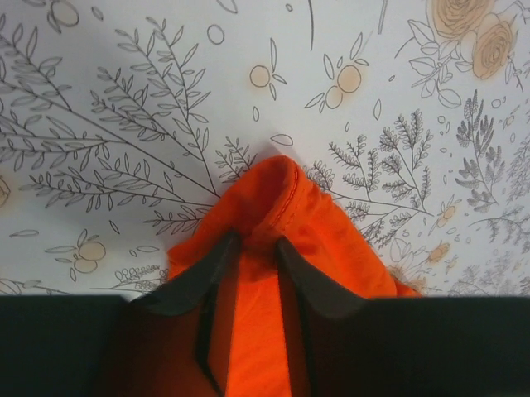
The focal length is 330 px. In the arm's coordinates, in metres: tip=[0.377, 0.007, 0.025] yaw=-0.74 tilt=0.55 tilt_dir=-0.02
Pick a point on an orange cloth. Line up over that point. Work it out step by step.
Orange cloth: at (273, 203)
Where the gripper would land: (255, 240)
Error right in the picture: about 0.008 m
Error up in the picture: about 0.019 m
Picture right, in the arm's axes = (cos(yaw), sin(yaw)) = (cos(-0.74), sin(-0.74)) = (0.738, -0.674)
Picture up, in the arm's axes = (-sin(yaw), cos(yaw)) = (0.674, 0.738)
Move = error right * picture right + error up * picture up = 0.008 * (0.738, -0.674) + 0.019 * (0.674, 0.738) = (0.019, 0.009) m
New position = tip + move = (0.377, 0.007) + (0.019, 0.009) = (0.396, 0.016) m
Distance to move = sqrt(0.019^2 + 0.009^2) = 0.021 m
Already lined up (within 0.02 m)? 0.021 >= 0.02, so no
